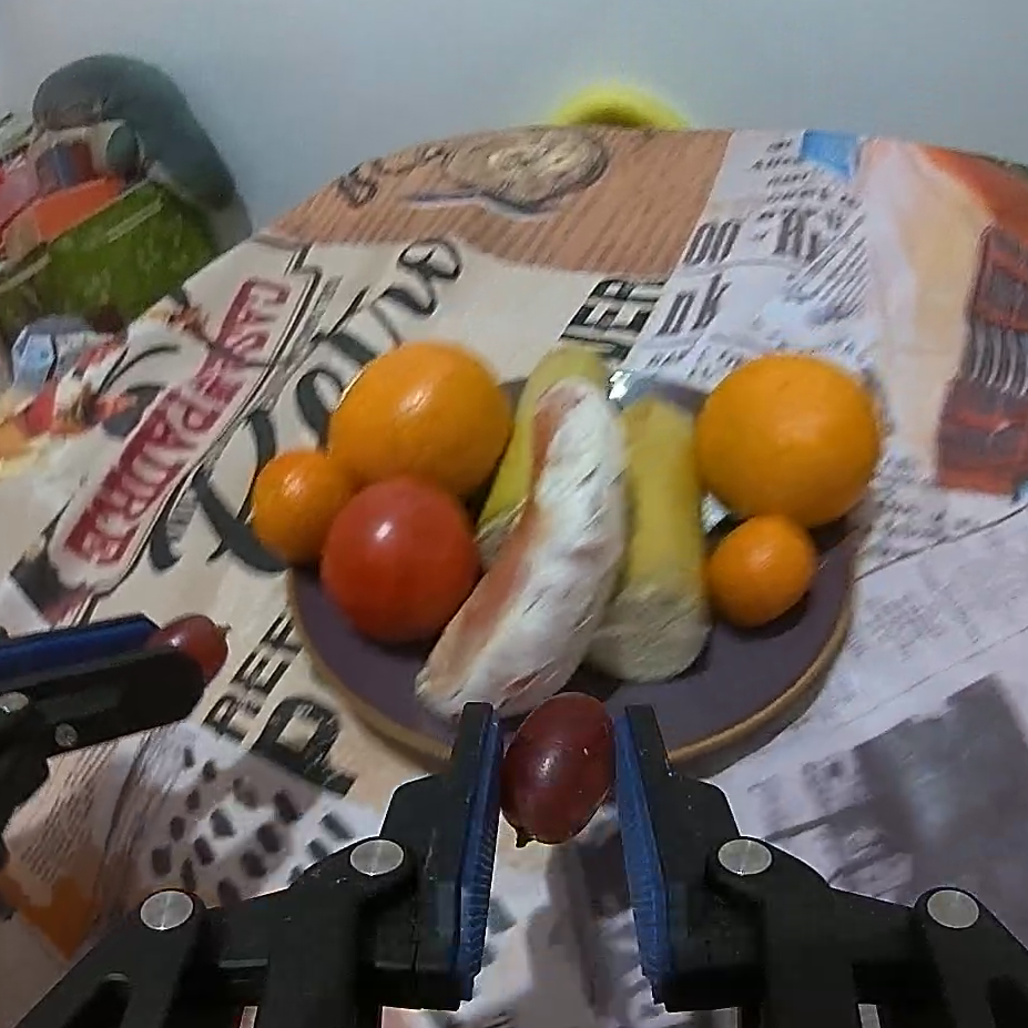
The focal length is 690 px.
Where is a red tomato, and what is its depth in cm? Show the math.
Position in the image: (400, 555)
Endpoints: (350, 620), (450, 496)
Size in pixels = √((450 − 350)² + (620 − 496)²) = 159 px
True size ≈ 4.7 cm
Distance from the camera = focal length × true size / size in pixels = 690 × 4.7 / 159 = 20.4 cm
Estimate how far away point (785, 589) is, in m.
0.190
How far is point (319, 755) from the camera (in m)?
0.199
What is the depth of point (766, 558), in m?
0.192
